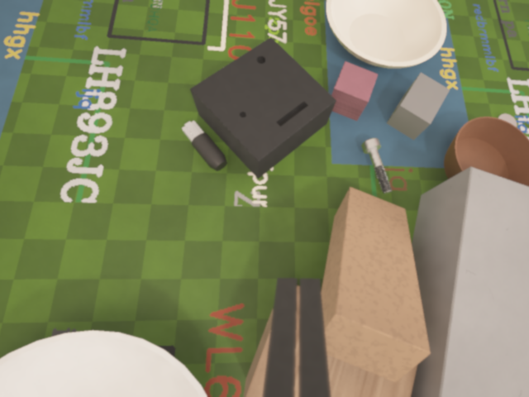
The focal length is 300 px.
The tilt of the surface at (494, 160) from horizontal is 0°.
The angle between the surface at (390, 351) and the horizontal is 53°.
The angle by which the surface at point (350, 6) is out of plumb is 50°.
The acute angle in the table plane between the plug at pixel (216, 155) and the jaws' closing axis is 49°.
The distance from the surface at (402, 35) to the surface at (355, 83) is 11 cm.
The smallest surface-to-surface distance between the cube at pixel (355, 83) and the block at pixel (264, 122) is 1 cm.
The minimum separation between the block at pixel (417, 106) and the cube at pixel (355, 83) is 3 cm.
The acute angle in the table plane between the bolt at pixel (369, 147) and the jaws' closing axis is 74°.
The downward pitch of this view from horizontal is 73°.
